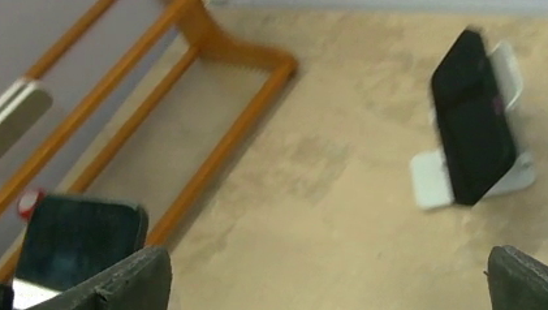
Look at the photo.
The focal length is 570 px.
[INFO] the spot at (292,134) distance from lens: 0.659 m
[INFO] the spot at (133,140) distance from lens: 0.765 m
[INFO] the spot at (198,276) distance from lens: 0.584 m
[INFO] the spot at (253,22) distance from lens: 0.846 m
